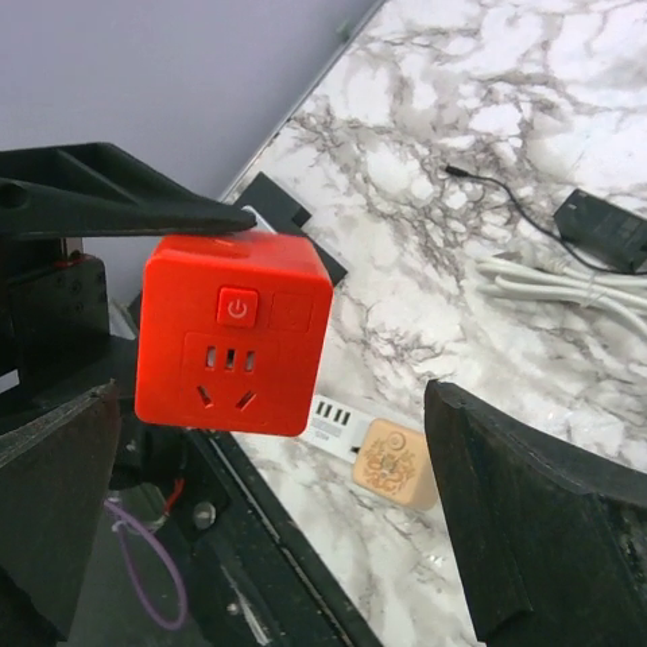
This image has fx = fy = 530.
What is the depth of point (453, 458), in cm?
12.5
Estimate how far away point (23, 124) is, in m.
0.60
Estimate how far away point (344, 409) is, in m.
0.52
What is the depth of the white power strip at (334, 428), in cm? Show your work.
Real size ≈ 4.8 cm
Endpoints: (325, 450), (346, 405)
Size in the image = √((346 − 325)² + (450 − 405)²) = 50 px
Distance from the camera = focal length × real size / size in the image = 530 × 4.8 / 50 = 50.9 cm
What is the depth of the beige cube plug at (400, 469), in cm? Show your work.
Real size ≈ 5.4 cm
Endpoints: (388, 498), (416, 432)
Size in the image = √((416 − 388)² + (498 − 432)²) = 72 px
Distance from the camera = focal length × real size / size in the image = 530 × 5.4 / 72 = 39.8 cm
